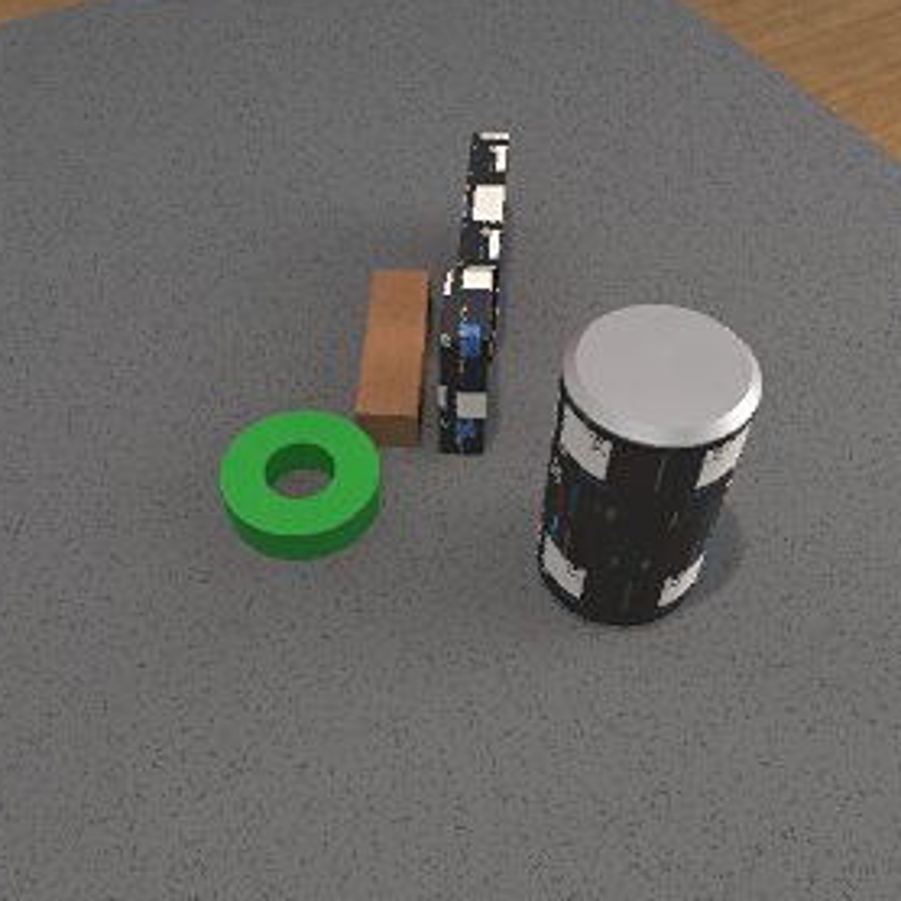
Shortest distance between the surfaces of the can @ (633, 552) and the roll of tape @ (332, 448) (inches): 2.8
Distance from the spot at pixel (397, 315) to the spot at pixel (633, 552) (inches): 7.4
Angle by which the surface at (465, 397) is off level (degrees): 90
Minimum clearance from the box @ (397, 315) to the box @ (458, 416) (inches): 0.4
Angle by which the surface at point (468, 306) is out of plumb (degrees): 90
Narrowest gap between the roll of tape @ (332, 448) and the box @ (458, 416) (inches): 1.2
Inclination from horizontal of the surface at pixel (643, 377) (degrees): 0
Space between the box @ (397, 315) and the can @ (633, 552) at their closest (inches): 2.9
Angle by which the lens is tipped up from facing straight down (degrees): 40
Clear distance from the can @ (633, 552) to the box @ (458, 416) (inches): 1.9
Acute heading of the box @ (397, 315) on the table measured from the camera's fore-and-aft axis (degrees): 2
